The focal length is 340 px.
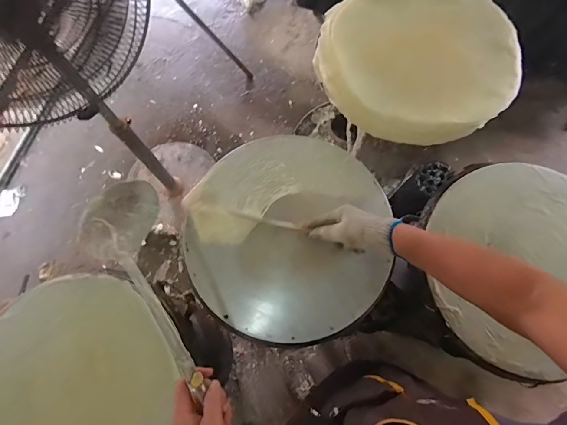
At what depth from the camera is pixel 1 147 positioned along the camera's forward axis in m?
1.64

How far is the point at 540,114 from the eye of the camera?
160.4 cm

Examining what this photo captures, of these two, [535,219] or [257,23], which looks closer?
[535,219]

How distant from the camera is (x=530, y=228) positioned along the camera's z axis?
2.154 feet

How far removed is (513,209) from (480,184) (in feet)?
0.26

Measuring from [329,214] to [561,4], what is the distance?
1.37 meters

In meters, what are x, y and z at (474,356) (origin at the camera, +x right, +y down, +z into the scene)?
(0.337, 0.254, 0.605)

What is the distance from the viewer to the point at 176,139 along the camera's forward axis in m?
1.63

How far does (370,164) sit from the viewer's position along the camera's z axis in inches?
40.68

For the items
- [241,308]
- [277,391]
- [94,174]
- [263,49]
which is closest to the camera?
[241,308]

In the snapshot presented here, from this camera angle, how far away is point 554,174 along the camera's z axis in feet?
2.21

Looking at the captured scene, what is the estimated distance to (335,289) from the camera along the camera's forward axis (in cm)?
62.2

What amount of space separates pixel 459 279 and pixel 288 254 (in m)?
0.29

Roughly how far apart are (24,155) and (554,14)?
230.2 centimetres

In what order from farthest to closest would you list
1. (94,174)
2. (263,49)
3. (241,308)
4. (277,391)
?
(263,49) → (94,174) → (277,391) → (241,308)

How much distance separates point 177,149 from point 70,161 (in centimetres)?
53.2

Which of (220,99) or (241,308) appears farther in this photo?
(220,99)

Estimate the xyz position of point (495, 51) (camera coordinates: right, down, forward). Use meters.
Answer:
(0.434, -0.330, 0.704)

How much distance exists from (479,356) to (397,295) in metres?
0.20

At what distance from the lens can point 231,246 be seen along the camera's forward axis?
0.64m

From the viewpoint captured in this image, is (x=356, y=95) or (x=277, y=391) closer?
(x=356, y=95)

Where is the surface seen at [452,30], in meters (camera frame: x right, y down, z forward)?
(0.345, -0.373, 0.702)

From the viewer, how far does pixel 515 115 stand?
5.165ft
